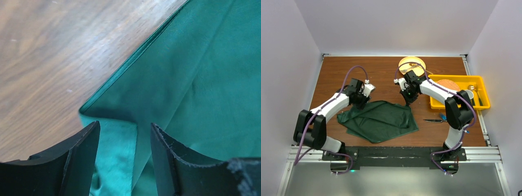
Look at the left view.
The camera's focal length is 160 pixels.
Which lies at a shorter distance from the camera: the spot at pixel x=19, y=57 or the spot at pixel x=93, y=14?
[A] the spot at pixel x=93, y=14
[B] the spot at pixel x=19, y=57
[A]
Please tell me the depth of the cloth seen at x=171, y=90 as seen from the camera.
[A] 0.778 m
[B] 1.651 m
[C] 0.367 m
[D] 0.173 m
[D]
From this vantage point, how far off is the spot at pixel x=200, y=96?
[A] 0.172 m
[B] 0.258 m
[A]
Measure the straight-line distance from the spot at pixel x=19, y=57 to the spot at pixel x=47, y=132.
[A] 0.190 m
[B] 0.102 m
[C] 0.352 m
[B]
Now find how far the cloth seen at x=171, y=90 is from the spot at pixel x=186, y=82.
0.018 m
What's the z-distance of the spot at pixel x=113, y=159 from the camera?
[A] 0.201 m
[B] 0.398 m
[A]
